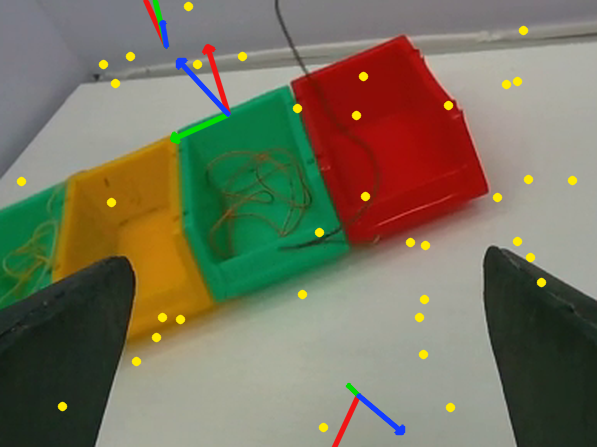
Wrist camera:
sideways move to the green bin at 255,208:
Left by 6.3 cm
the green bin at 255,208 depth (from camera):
59.2 cm
